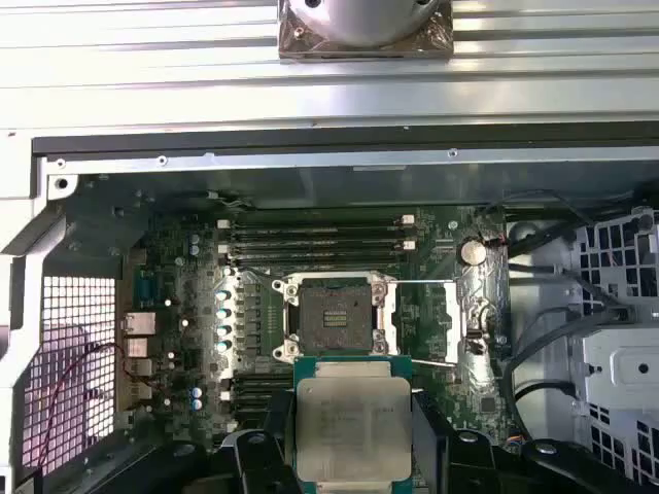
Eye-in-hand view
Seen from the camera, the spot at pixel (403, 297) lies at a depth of 33.4 centimeters.
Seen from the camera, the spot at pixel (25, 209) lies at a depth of 19.7 centimeters.
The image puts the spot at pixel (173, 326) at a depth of 33.5 centimeters.
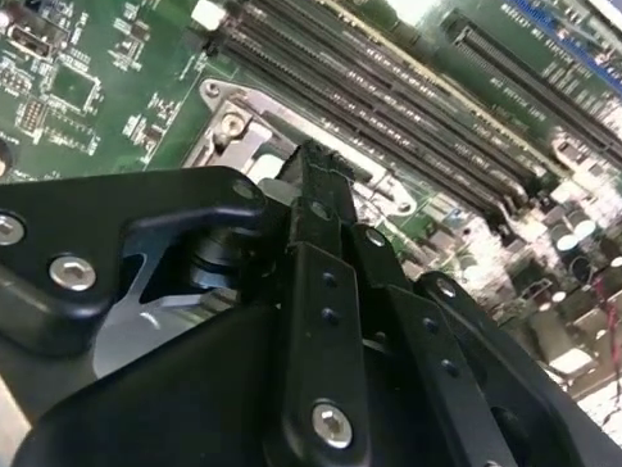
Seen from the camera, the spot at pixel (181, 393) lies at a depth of 6.5 centimeters.
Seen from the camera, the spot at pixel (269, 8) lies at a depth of 16.5 centimeters.
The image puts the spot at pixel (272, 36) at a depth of 17.1 centimeters.
